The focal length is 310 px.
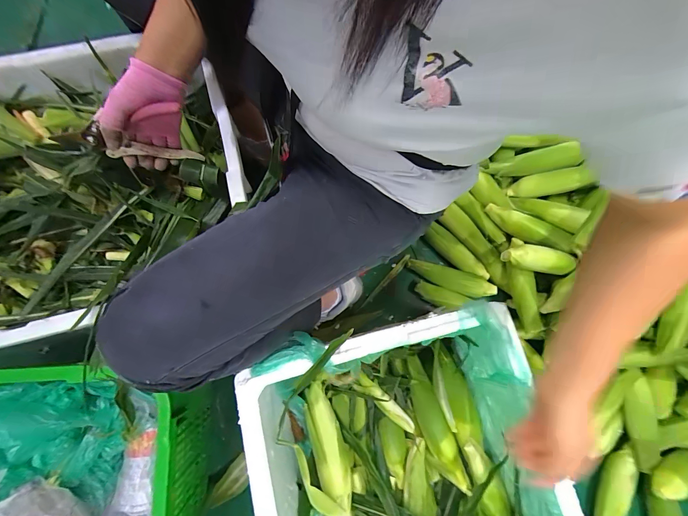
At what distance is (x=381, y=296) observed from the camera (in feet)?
2.668

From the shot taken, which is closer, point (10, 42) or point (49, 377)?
point (49, 377)

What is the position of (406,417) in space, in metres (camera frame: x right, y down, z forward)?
(0.131, 0.332, 0.651)

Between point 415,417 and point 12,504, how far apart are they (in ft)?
2.176

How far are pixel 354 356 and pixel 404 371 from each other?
0.257 meters

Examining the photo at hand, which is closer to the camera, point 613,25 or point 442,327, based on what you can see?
point 613,25

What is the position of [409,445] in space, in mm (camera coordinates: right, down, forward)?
(139, 395, 656)

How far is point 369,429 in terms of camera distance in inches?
26.13

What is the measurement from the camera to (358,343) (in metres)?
0.502

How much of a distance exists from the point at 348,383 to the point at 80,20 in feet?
4.450

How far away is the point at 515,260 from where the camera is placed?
69.4 cm

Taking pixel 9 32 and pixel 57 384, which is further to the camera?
pixel 9 32

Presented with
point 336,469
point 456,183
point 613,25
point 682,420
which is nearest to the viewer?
point 613,25

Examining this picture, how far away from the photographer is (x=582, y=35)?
0.128 metres

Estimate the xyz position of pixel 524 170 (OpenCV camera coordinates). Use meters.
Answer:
(0.470, -0.226, 0.811)

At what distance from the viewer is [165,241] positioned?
502 mm

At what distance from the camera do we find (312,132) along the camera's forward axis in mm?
383

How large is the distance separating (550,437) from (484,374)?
20.6cm

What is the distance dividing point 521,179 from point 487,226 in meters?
0.141

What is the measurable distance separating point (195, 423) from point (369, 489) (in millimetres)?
372

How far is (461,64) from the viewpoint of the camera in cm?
16.1

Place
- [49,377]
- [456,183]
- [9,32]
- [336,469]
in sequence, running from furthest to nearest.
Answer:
1. [9,32]
2. [336,469]
3. [49,377]
4. [456,183]

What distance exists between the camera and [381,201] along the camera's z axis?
0.422 meters
